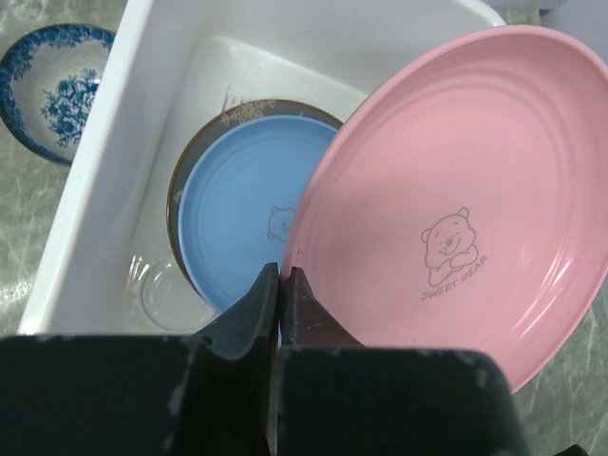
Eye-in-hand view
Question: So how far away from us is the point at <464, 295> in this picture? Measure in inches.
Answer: Roughly 8.0 in.

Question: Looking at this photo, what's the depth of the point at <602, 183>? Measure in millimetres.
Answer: Roughly 193 mm.

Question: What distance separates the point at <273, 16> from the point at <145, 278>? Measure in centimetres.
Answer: Roughly 26.5 cm.

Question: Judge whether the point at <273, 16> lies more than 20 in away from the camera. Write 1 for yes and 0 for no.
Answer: 0

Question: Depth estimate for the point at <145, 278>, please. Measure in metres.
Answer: Roughly 0.325 m.

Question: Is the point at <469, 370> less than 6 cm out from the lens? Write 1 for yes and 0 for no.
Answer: 1

